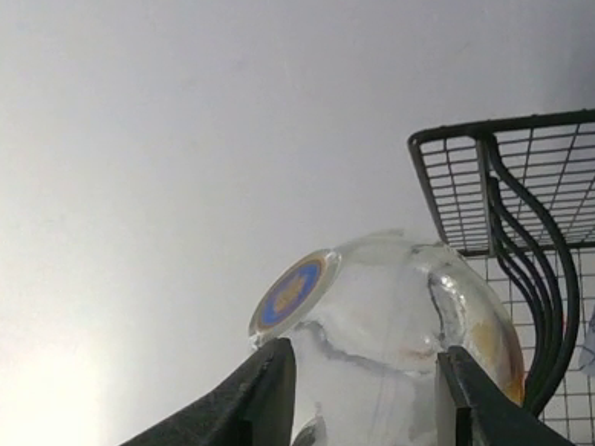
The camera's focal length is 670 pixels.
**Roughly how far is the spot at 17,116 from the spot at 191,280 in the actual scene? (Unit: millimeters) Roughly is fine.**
149mm

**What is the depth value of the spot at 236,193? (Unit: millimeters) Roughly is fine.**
412mm

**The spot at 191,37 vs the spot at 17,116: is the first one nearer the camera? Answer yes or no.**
yes

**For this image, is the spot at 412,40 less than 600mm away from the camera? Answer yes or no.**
yes

